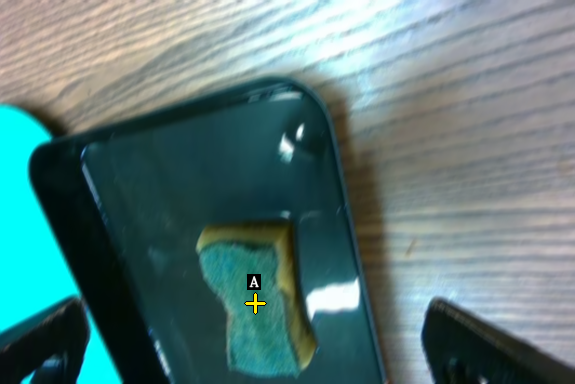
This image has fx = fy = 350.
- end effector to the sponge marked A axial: 8 cm.
